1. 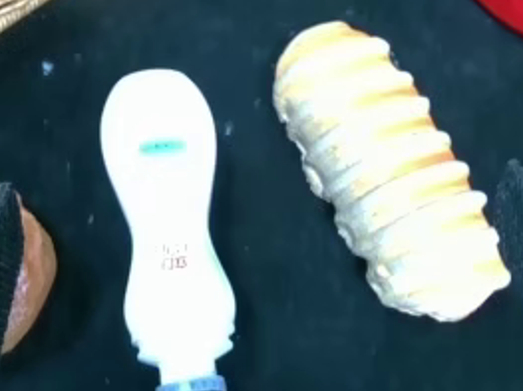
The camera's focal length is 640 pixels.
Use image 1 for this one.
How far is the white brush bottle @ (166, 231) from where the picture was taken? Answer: About 24.7 centimetres.
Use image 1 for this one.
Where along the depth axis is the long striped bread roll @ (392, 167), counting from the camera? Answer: About 27.5 centimetres.
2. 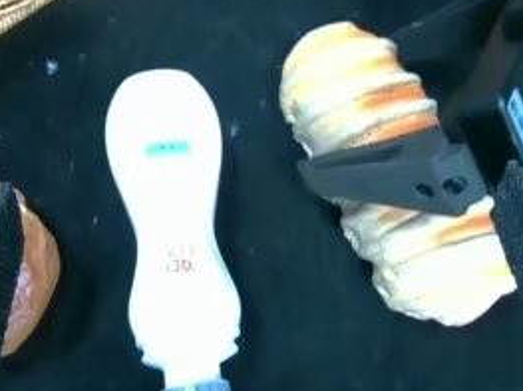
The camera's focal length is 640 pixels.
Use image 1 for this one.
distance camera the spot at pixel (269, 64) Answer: Looks like 32.8 centimetres.
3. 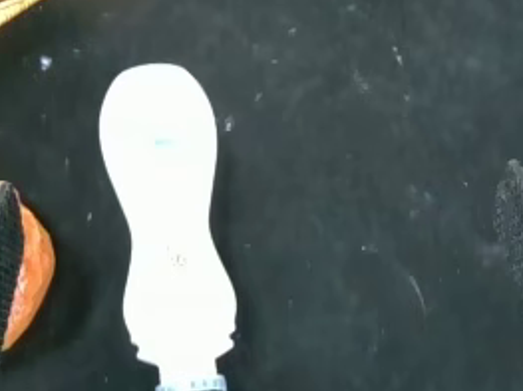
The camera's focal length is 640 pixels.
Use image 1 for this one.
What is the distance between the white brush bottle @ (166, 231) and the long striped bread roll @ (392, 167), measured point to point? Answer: ~9.9 centimetres
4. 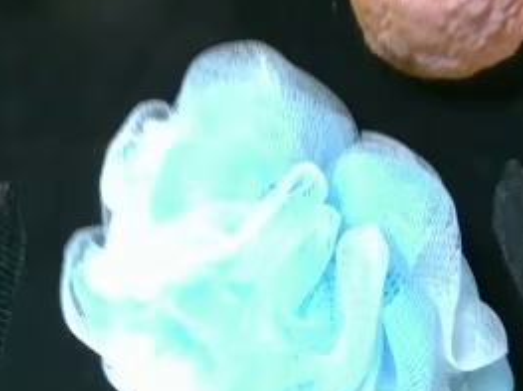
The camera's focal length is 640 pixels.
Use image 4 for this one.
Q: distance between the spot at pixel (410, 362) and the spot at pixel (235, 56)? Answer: About 10.2 centimetres.
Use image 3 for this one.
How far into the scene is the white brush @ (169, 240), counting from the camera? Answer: Maybe 24.2 centimetres.
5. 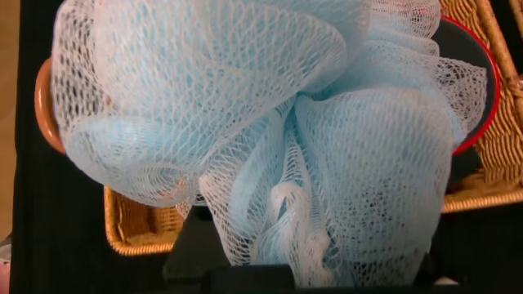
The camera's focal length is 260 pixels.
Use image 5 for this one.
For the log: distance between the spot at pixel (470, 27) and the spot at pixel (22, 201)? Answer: ~57.1 centimetres
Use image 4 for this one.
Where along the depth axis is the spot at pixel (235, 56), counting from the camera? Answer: About 19.3 centimetres.
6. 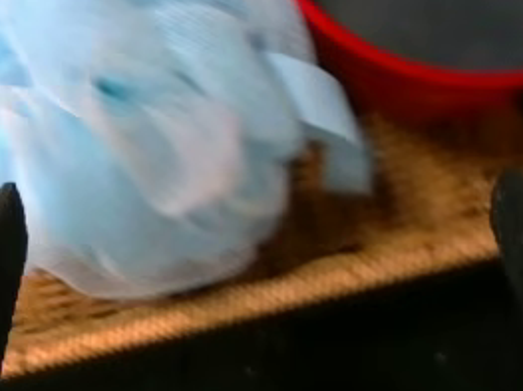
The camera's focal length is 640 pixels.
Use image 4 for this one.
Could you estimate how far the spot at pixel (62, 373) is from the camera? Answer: 28.3 centimetres or so.
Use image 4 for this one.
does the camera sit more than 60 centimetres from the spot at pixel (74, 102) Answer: No.
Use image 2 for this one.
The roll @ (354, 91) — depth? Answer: Somewhere near 28.7 centimetres.
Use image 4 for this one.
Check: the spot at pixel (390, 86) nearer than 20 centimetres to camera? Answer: No.
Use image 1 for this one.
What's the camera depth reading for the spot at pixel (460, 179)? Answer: 28.2 centimetres, roughly.
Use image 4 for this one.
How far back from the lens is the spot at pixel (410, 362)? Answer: That's 18.2 centimetres.
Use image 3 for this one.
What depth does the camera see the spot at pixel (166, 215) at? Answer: 24.6 centimetres from the camera.
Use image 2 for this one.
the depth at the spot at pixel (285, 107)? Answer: The depth is 30.4 centimetres.
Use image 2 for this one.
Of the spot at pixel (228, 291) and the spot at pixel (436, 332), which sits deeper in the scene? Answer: The spot at pixel (436, 332) is further away.
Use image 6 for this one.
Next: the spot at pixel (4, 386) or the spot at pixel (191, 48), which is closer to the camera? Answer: The spot at pixel (191, 48), it seems.
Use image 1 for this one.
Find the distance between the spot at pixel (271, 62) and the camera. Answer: Depth: 32.9 centimetres.
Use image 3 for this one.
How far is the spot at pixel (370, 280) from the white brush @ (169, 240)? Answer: Around 9.6 centimetres, point to point.
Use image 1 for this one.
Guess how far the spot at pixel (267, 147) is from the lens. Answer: Roughly 30.8 centimetres from the viewpoint.
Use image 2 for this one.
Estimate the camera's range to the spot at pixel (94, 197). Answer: Around 27.9 centimetres.
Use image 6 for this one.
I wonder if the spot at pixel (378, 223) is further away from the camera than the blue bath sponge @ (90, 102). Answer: Yes.
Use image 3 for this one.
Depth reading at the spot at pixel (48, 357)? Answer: Estimated at 24.6 centimetres.
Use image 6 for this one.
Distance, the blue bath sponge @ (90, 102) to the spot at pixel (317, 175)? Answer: Straight line: 11.5 centimetres.
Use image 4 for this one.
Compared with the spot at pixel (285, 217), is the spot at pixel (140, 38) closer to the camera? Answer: No.
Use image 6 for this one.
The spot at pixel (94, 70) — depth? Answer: Maybe 18.1 centimetres.
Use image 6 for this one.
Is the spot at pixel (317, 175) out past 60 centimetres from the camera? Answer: No.
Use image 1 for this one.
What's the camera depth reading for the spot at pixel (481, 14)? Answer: It's 37.0 centimetres away.
